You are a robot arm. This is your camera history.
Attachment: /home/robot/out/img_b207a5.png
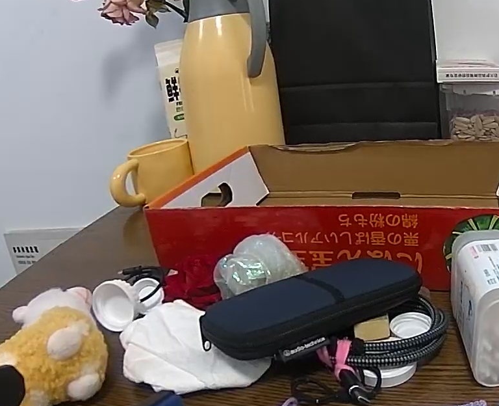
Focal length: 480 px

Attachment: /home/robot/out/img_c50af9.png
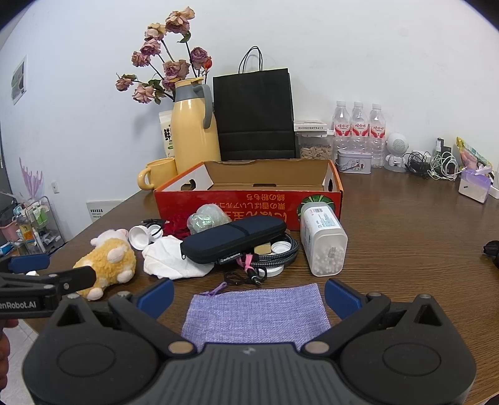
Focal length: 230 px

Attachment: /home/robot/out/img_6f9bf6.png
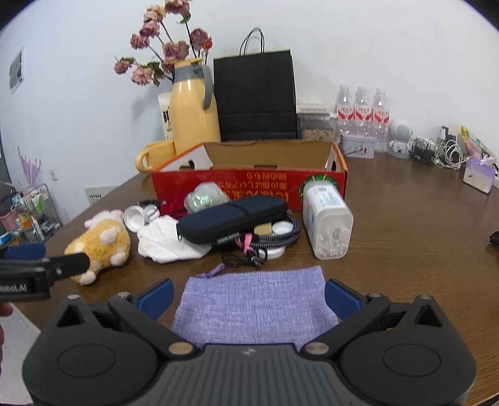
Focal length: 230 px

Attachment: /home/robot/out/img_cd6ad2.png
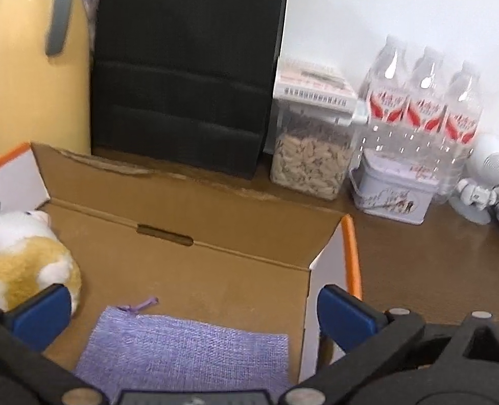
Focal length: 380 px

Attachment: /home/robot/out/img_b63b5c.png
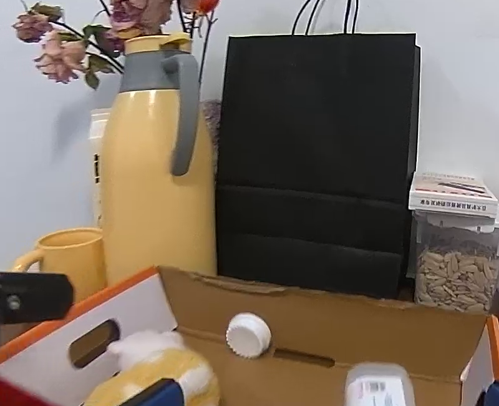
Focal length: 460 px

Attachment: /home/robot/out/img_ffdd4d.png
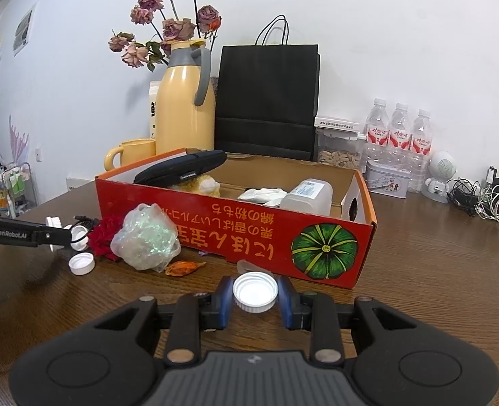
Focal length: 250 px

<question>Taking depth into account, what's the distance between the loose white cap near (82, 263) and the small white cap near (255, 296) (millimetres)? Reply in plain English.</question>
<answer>About 196 mm, straight-line.</answer>
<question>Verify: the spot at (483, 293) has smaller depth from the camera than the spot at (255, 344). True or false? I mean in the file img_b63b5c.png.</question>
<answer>False</answer>
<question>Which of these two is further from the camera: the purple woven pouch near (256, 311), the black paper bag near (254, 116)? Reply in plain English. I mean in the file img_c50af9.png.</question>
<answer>The black paper bag sits farther back.</answer>
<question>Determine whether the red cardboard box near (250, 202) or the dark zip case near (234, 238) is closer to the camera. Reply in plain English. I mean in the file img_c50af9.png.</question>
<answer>The dark zip case.</answer>
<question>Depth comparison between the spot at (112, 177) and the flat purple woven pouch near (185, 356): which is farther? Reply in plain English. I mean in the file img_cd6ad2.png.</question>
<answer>The more distant is the spot at (112, 177).</answer>
